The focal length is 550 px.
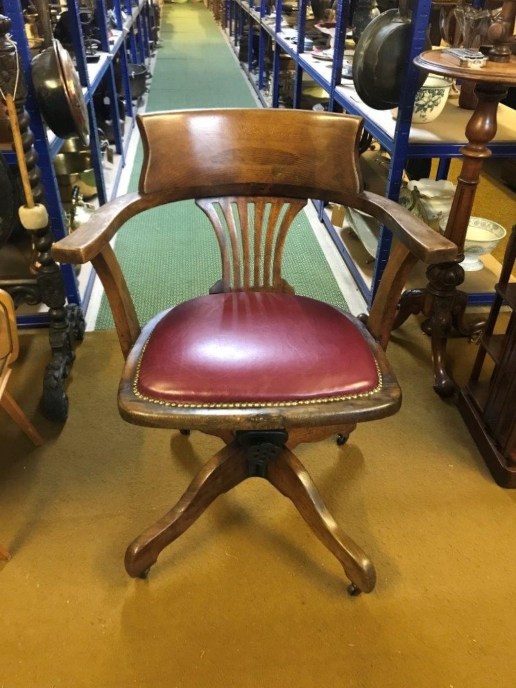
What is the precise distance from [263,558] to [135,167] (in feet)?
9.35

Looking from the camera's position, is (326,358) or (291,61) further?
(291,61)

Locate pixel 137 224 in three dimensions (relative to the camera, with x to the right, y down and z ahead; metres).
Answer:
(-0.61, -0.60, 2.76)

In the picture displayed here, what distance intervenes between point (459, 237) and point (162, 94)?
420cm

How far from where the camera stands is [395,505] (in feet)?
4.52

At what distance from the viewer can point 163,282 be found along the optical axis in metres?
2.26

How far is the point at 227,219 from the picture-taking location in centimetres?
129

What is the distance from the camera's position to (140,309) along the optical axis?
2.08 m

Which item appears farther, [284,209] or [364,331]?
[284,209]

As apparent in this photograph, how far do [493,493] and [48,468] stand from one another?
3.80ft

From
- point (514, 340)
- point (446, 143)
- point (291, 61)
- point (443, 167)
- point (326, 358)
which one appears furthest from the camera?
point (291, 61)

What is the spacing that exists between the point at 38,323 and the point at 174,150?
999 mm

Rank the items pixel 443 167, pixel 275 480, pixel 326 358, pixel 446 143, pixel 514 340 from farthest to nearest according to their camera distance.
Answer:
pixel 443 167 → pixel 446 143 → pixel 514 340 → pixel 275 480 → pixel 326 358

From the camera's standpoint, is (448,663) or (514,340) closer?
(448,663)

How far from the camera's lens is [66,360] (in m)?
1.70

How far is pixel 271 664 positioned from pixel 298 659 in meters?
0.05

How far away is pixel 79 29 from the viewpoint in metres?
2.12

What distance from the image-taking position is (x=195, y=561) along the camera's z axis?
1241 mm

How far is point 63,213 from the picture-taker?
1745 millimetres

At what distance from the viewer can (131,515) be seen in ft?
4.39

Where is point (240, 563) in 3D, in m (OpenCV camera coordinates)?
(-0.04, 0.49, 1.24)

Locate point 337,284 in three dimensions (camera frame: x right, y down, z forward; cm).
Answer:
(33, -25, 227)

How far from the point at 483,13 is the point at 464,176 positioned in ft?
2.08
